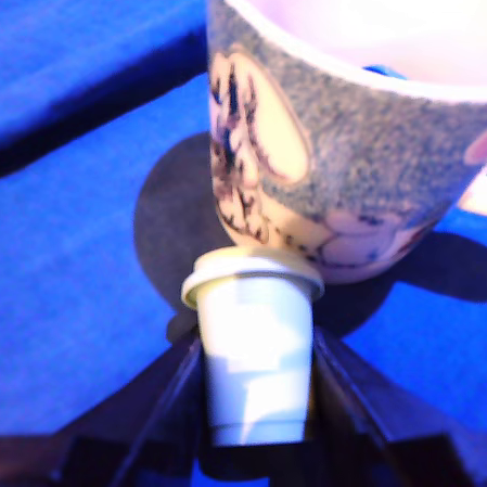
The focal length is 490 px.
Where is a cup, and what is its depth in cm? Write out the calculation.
Position in the image: (251, 294)
Edges: (252, 247), (252, 444)
Size in the image = 444 - 247 = 197 px
Actual size ~ 4.3 cm
Depth = focal length * actual size / size in the image = 490 * 4.3 / 197 = 10.7 cm
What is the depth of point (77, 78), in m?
0.158
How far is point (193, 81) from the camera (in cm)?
19.0
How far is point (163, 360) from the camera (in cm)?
10.6
